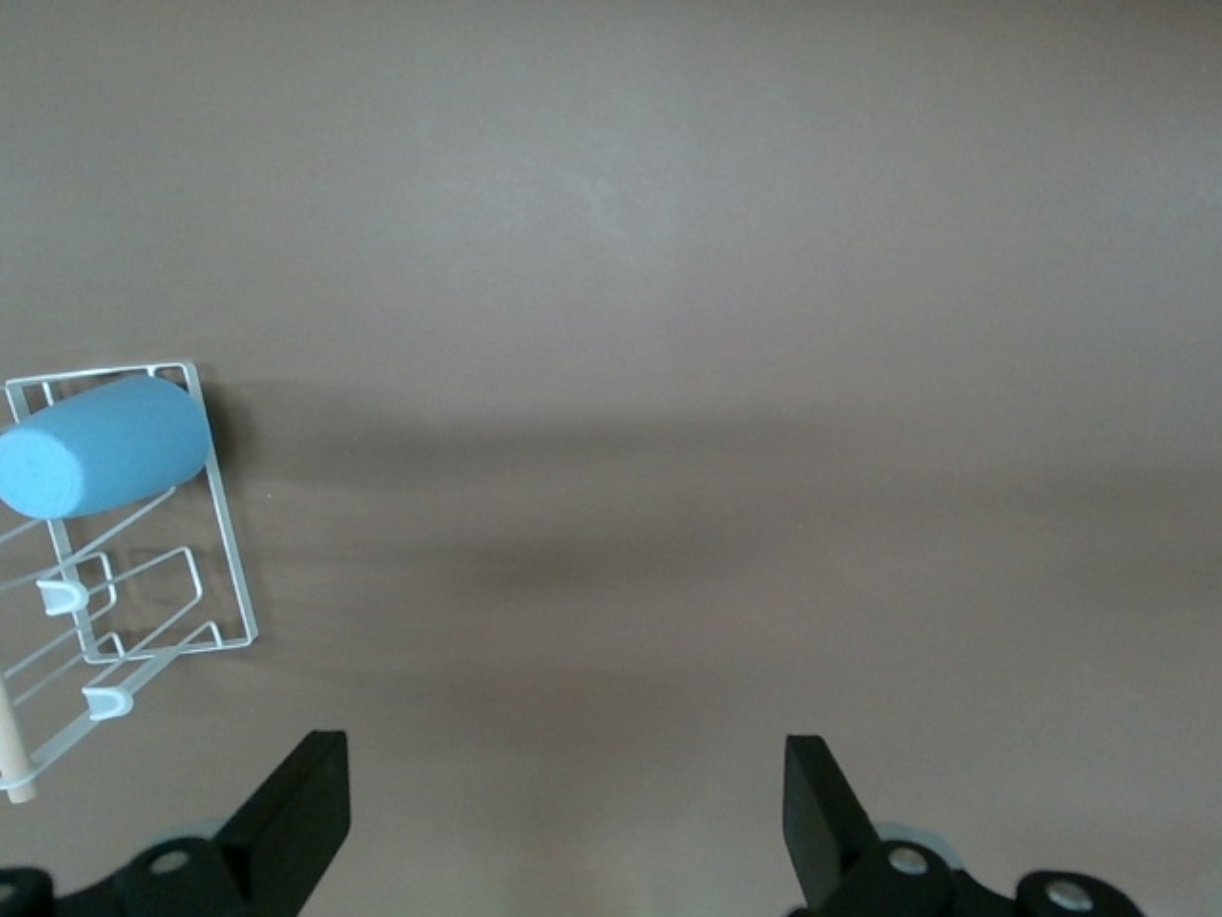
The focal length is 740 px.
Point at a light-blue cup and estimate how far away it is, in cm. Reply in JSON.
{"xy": [125, 440], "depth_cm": 45.2}
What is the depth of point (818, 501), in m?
0.587
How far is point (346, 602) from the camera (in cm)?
59.6
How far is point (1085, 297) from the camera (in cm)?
55.4
